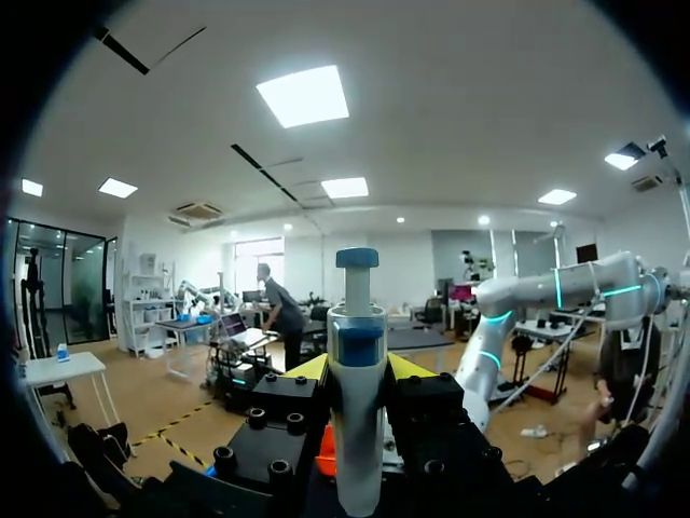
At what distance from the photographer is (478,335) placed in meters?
0.51

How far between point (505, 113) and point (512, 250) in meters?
4.90

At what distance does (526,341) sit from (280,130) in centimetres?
470.2

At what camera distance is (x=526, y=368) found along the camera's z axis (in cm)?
234.2

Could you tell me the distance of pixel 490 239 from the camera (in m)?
5.21

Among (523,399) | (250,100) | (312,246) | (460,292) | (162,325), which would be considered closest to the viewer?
(250,100)

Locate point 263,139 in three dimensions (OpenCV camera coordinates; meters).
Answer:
(-0.880, -1.241, 1.798)

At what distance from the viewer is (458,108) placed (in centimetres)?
140.5

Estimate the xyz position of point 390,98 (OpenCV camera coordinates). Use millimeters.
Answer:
(268, -1321, 1391)

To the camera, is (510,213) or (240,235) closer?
(510,213)

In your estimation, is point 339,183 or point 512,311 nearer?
point 512,311

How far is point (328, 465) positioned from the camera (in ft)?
1.36

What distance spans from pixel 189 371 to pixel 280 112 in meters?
3.11

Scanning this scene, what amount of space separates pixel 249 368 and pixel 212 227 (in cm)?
317.3

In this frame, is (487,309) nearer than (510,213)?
Yes

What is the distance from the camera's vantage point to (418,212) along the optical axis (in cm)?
397.3

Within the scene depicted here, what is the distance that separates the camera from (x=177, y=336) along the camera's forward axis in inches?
139.68

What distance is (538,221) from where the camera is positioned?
13.141ft

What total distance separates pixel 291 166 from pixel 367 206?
1684mm

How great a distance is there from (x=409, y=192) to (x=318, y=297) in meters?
2.88

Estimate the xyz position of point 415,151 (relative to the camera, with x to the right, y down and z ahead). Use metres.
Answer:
(0.644, -1.280, 2.184)

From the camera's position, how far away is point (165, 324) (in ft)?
7.25

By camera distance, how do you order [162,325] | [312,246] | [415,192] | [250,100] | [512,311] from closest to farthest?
[512,311]
[250,100]
[162,325]
[415,192]
[312,246]
